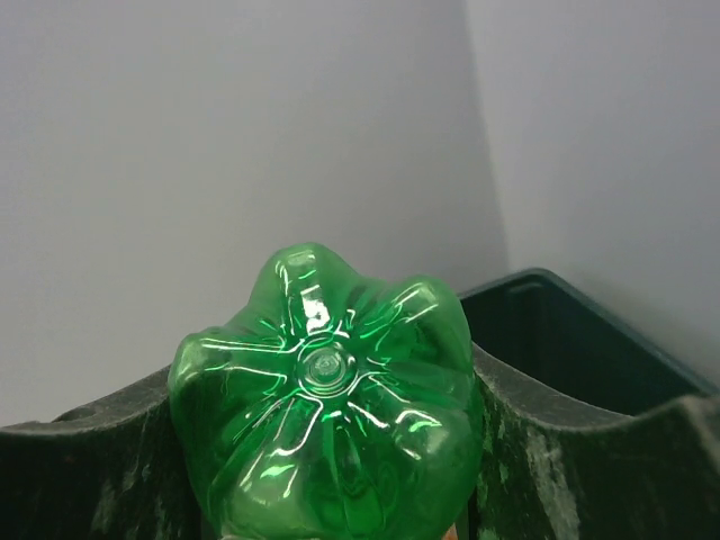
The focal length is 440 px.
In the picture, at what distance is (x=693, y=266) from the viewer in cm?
35.5

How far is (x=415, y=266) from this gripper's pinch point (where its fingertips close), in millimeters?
445

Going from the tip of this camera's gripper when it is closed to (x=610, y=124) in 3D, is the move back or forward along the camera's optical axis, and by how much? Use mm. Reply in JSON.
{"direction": "forward", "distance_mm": 221}

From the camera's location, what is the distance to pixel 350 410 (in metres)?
0.083

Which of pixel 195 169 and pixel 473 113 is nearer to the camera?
pixel 195 169

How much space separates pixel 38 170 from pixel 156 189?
0.322 feet

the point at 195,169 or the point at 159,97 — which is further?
the point at 195,169

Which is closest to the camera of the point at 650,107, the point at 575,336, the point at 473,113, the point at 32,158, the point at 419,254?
the point at 650,107

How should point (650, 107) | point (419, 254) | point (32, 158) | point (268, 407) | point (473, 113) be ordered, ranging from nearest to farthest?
point (268, 407)
point (650, 107)
point (32, 158)
point (473, 113)
point (419, 254)

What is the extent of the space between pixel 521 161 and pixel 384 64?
189 mm

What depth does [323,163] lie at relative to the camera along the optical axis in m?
0.487

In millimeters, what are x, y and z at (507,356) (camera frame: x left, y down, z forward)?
(-179, 102, 544)

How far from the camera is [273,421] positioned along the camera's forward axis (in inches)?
3.19

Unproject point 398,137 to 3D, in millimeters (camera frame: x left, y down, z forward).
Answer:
(-40, -156, 506)

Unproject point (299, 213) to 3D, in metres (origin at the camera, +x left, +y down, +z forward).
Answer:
(0.072, -0.068, 0.501)

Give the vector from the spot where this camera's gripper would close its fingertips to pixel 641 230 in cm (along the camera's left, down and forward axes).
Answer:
(-25.4, -5.8, 24.0)

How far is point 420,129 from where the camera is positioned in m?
0.512

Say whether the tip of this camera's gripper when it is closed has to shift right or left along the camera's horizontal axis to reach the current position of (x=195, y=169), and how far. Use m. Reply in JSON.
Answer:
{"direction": "left", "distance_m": 0.163}

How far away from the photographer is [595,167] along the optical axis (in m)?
0.405

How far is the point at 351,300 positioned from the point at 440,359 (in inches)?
0.91

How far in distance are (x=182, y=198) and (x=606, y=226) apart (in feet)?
1.388

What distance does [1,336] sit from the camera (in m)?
0.438

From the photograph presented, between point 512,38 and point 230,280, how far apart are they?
38.9cm

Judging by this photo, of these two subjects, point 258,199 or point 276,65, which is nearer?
point 276,65

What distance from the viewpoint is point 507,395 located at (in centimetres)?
8.2

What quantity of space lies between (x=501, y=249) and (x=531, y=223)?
3.52 inches

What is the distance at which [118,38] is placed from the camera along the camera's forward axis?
0.374 m
